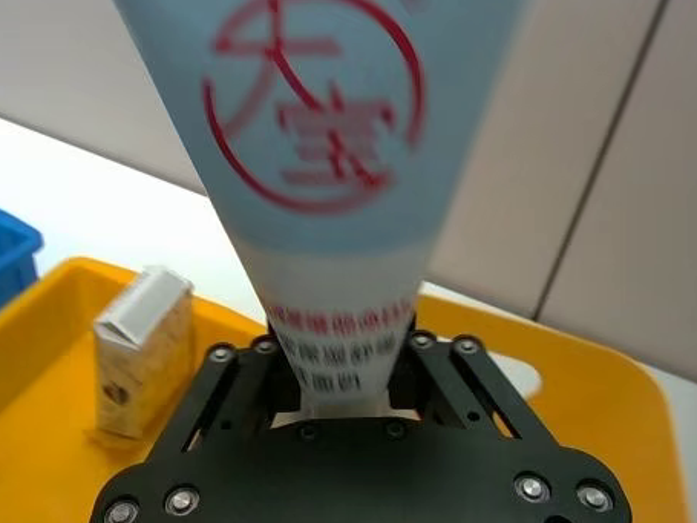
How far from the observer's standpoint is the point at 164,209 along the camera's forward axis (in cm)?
61.8

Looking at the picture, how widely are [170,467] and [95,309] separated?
369 mm

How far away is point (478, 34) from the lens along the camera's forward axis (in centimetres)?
9.2

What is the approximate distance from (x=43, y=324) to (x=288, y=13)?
40.4 cm

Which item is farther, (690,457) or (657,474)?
(690,457)

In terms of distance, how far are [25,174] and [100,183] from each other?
84 mm

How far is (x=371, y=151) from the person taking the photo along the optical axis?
0.322 ft

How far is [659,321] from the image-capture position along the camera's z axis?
1.726ft

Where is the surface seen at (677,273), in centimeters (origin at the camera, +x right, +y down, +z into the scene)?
(26.3, 0.9, 49.5)

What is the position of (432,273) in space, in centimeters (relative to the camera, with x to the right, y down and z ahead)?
(8.1, 1.1, 59.5)

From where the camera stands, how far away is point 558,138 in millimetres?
469

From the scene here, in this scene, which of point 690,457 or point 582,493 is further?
point 690,457

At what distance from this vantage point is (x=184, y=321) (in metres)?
0.391

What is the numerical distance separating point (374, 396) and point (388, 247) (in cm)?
5.0

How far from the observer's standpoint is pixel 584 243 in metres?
0.512

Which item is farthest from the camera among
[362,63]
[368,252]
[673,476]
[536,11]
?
[536,11]

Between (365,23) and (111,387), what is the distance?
1.100 ft

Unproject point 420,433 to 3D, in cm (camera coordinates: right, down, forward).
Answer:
(1.5, 3.5, 12.7)

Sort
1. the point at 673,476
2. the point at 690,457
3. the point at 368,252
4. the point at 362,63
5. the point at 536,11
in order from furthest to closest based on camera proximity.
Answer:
the point at 690,457, the point at 536,11, the point at 673,476, the point at 368,252, the point at 362,63

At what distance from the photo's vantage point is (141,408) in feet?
1.244

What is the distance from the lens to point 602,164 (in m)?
0.468

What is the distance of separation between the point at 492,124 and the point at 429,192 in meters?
0.401

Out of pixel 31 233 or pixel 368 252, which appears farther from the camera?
pixel 31 233
